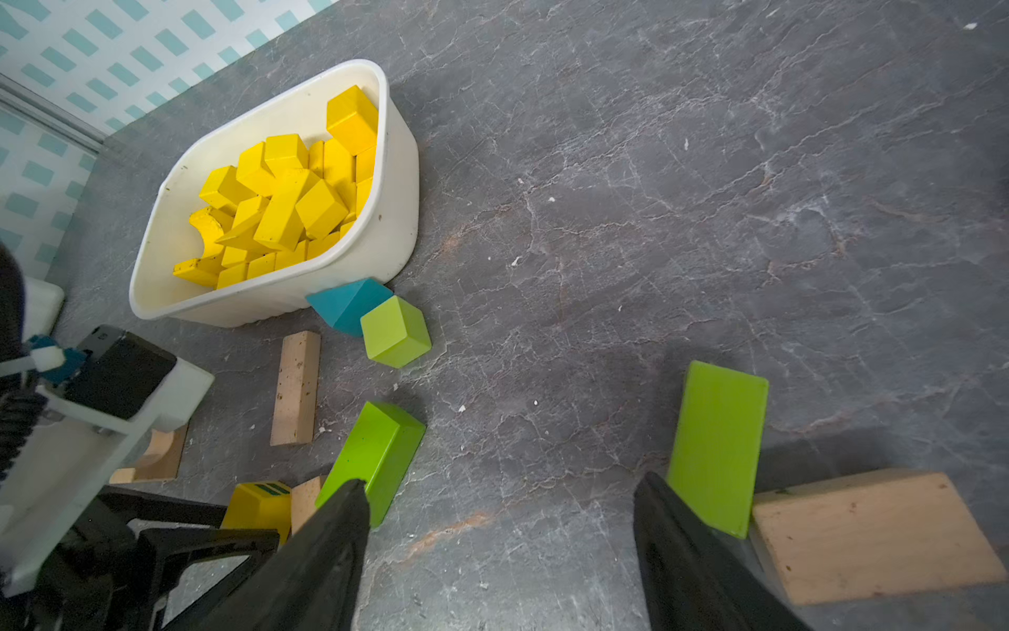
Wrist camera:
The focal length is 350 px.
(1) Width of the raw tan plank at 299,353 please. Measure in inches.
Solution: The width of the raw tan plank at 299,353 is 1.1 inches.
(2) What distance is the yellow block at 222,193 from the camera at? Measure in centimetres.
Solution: The yellow block at 222,193 has a depth from the camera of 32.8 centimetres.
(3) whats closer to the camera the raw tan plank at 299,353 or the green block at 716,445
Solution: Of the raw tan plank at 299,353 and the green block at 716,445, the shallower in depth is the green block.
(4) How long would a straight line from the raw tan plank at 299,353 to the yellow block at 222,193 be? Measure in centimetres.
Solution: Measured point to point, the raw tan plank at 299,353 and the yellow block at 222,193 are 18.0 centimetres apart.
